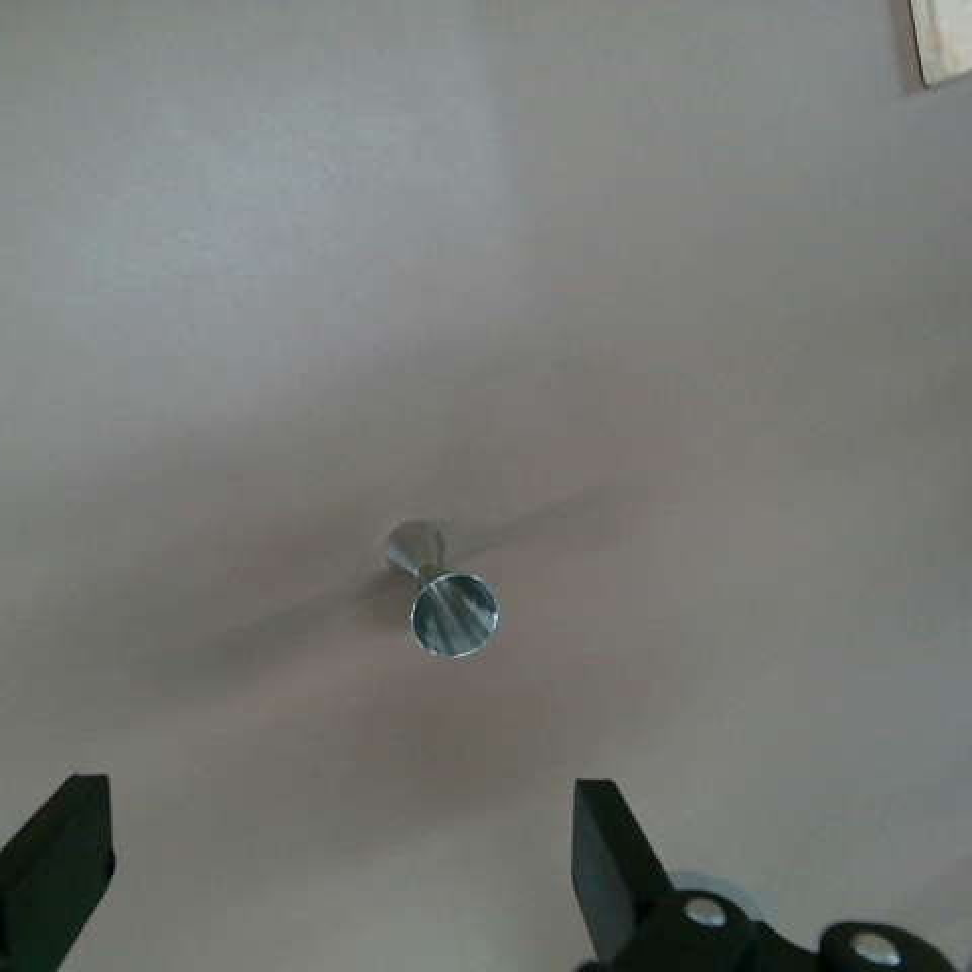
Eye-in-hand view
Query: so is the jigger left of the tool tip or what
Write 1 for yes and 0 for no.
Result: 0
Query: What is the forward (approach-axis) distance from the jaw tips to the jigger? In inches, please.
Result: 10.1 inches.
